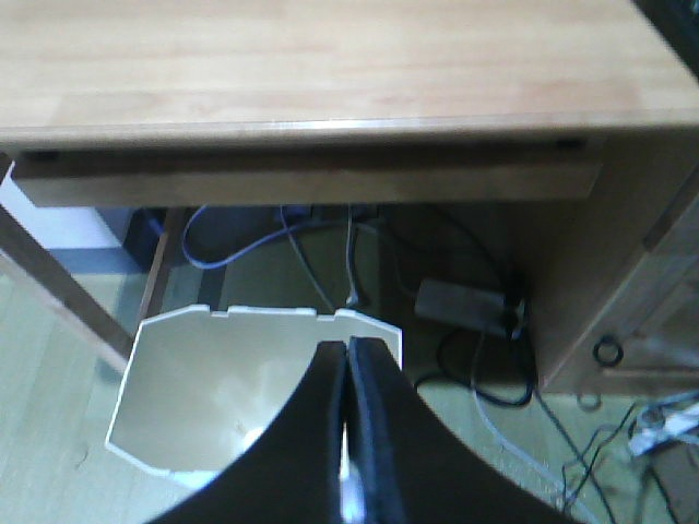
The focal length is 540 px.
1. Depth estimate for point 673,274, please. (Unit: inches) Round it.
26 inches
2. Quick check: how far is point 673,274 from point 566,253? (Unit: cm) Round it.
23 centimetres
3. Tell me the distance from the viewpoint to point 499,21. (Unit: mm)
499 millimetres
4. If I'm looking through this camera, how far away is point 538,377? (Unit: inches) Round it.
42 inches
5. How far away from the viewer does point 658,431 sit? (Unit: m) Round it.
0.90 metres
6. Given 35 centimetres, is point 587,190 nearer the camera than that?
no
